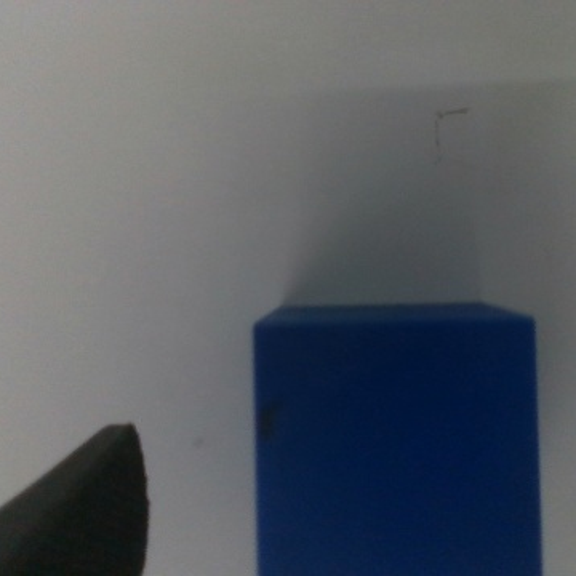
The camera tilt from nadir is 6 degrees.
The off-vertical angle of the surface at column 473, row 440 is 90 degrees.
